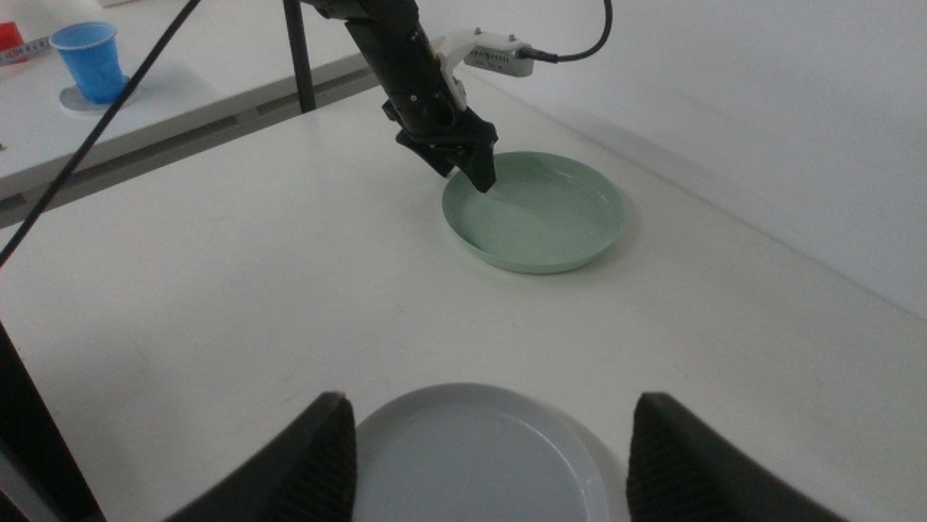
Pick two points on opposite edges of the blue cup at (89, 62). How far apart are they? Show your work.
Actual span ≈ 6.2 cm
Endpoints: (71, 75), (116, 46)
Span in the image = √((116 − 71)² + (75 − 46)²) = 54 px
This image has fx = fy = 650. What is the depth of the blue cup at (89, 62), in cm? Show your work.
Depth = focal length × actual span / span in the image = 650 × 6.2 / 54 = 74.6 cm
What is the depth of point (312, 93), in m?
0.803
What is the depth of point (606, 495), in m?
0.430
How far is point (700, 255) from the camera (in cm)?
62.8
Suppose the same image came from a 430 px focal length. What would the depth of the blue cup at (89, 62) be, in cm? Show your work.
Depth = focal length × actual span / span in the image = 430 × 6.2 / 54 = 49.4 cm
